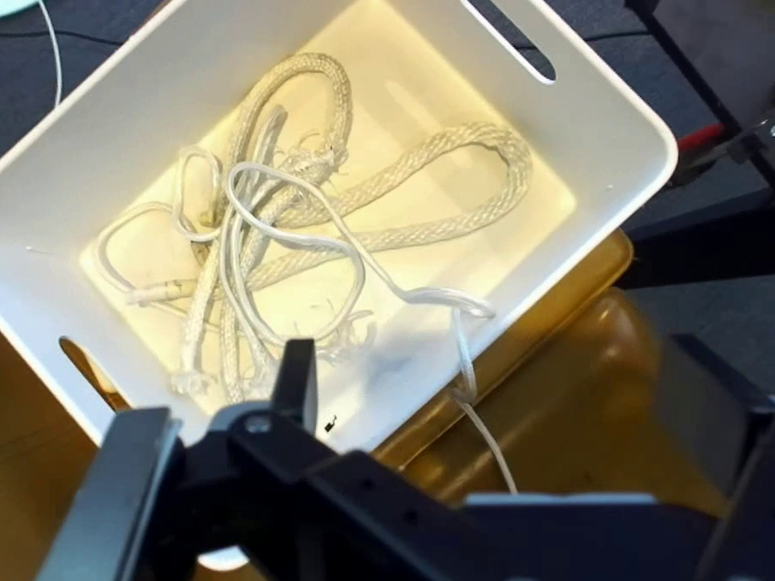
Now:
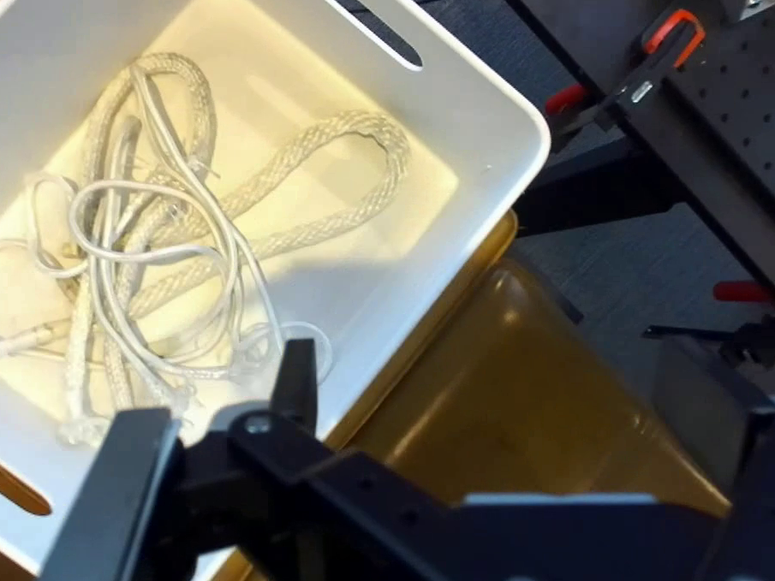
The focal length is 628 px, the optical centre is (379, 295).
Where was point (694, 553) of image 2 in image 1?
on the gripper
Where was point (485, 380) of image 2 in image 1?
[577, 405]
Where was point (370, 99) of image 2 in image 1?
[498, 113]
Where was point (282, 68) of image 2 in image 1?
[420, 76]
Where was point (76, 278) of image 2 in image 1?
[208, 244]
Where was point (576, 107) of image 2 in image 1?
[712, 142]
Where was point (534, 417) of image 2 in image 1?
[623, 453]
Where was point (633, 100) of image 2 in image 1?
[772, 133]
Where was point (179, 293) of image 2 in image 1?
[294, 272]
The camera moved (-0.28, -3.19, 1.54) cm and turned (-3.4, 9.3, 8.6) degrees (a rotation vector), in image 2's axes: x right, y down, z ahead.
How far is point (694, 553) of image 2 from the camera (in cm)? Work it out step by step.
Same point in image 1: it moves with the camera, so can't triangulate
Depth ≈ 8.6 cm
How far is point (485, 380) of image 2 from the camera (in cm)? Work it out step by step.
Same point in image 1: (577, 405)
Lens distortion: small
With the camera's turn undone = (577, 405) rotated by (3.4, -9.3, -8.6) degrees = (479, 342)
Parallax in y = 342 − 380 = -38 px
Pixels from centre = 342 − 295 = 47 px
Depth = (focal length × move down − pixels from centre × move ahead) ÷ parallax = (628 × (-3.19) − 47 × 1.54) ÷ (-38) = (-2003.32 − 72.38) ÷ (-38) = -2075.7 ÷ (-38) = 54.6 cm
